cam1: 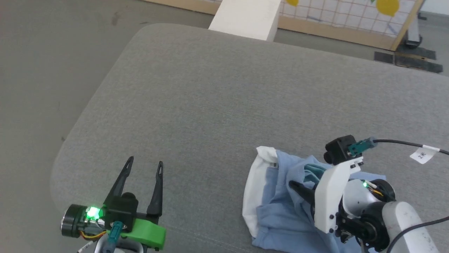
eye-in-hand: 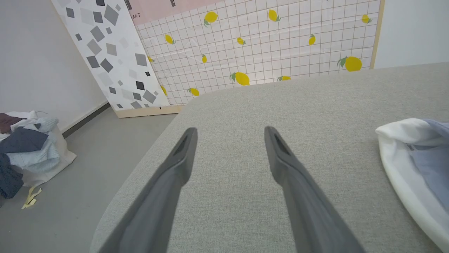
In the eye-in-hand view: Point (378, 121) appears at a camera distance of 10.2 inches.
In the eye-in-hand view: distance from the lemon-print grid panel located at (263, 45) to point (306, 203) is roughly 36.8 inches
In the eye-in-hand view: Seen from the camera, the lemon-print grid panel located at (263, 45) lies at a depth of 34.6 inches.
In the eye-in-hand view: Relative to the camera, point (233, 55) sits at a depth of 36.9 inches.
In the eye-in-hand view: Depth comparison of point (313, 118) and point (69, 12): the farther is point (69, 12).
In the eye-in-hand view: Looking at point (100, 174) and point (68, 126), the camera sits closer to point (100, 174).
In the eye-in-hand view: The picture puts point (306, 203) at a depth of 2.4 inches.
